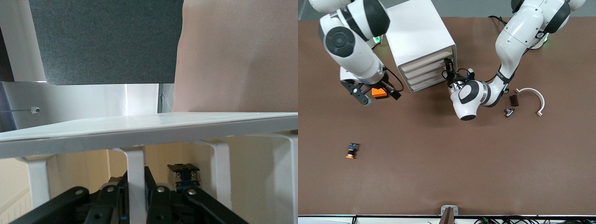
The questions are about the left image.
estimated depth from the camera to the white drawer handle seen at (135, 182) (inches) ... 5.1
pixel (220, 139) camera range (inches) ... 5.6
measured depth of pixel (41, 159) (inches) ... 4.8
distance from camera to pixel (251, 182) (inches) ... 8.1
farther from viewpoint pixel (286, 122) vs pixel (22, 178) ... pixel (22, 178)
